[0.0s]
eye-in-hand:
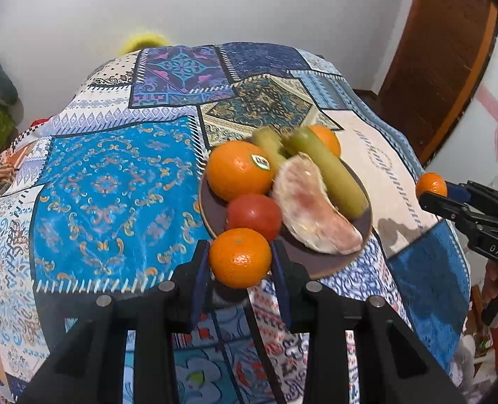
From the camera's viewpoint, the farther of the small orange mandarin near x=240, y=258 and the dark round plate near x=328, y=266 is the dark round plate.
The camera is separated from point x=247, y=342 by 6.0 inches.
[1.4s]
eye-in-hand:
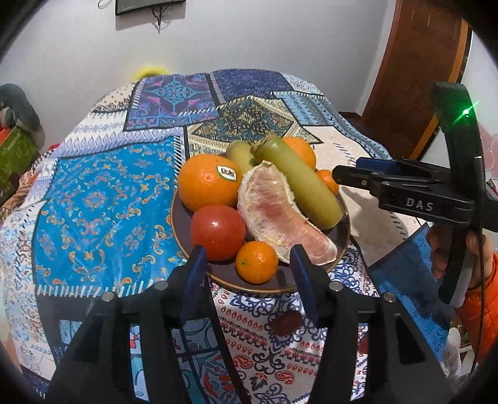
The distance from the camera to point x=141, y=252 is 6.2 inches.
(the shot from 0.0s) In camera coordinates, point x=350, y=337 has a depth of 5.7 inches.
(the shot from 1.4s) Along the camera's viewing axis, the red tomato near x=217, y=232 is 5.5 inches out.
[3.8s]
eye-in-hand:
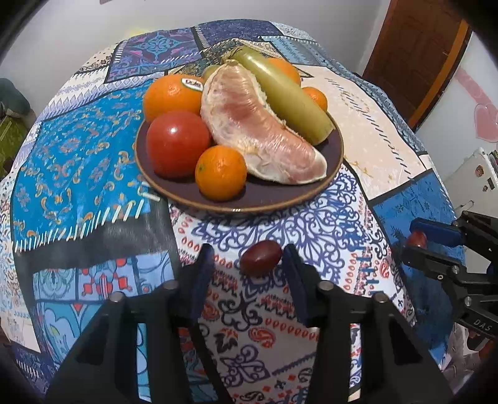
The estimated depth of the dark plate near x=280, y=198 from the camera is 4.8 inches.
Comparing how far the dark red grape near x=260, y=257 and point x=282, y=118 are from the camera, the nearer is the dark red grape near x=260, y=257.
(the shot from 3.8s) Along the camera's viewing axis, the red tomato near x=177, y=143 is 4.3 inches out.
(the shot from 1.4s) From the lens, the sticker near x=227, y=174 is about 6.7 inches away.
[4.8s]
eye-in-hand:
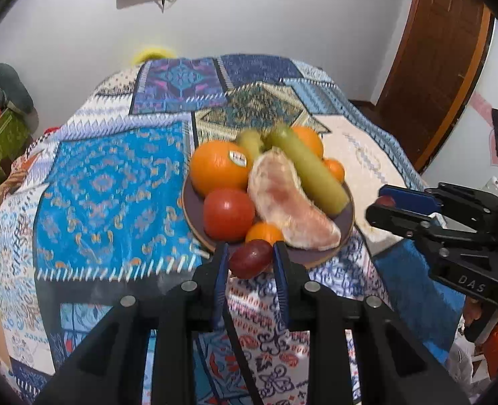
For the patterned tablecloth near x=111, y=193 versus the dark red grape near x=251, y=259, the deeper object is the patterned tablecloth.
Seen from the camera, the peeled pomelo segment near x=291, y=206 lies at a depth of 7.1 inches.
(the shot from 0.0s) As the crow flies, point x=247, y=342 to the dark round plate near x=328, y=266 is 3.8 inches.
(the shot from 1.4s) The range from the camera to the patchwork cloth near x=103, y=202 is 7.3 inches.
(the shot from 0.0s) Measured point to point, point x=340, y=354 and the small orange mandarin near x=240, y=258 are 2.6 inches apart.
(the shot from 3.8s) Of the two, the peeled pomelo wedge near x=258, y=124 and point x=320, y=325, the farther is the peeled pomelo wedge near x=258, y=124.
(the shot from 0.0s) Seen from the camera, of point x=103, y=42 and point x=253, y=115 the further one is point x=103, y=42.
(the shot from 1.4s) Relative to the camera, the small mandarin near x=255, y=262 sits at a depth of 5.3 inches.
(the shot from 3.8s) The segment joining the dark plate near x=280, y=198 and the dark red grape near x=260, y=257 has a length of 1.5 inches.
